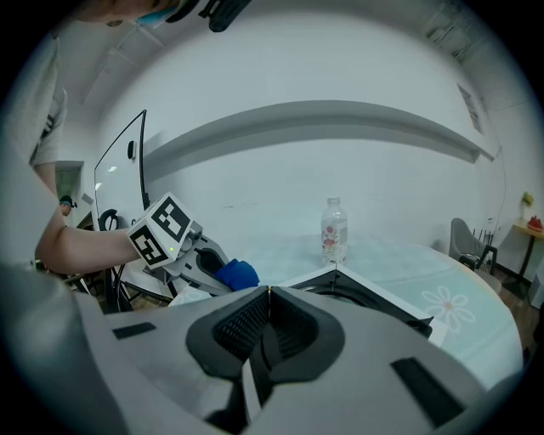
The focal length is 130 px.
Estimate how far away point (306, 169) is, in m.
0.70
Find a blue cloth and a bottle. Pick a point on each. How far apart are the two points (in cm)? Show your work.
Blue cloth: pixel (236, 275), depth ≈ 20.7 cm
Bottle: pixel (335, 217), depth ≈ 35.2 cm
Gap across the image ≈ 26.6 cm
Depth gap = 35.2 - 20.7 = 14.5 cm
Straight-line distance = sqrt(gap across the image^2 + depth gap^2) = sqrt(26.6^2 + 14.5^2) = 30.3 cm
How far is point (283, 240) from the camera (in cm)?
74.8
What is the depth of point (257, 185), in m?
0.76
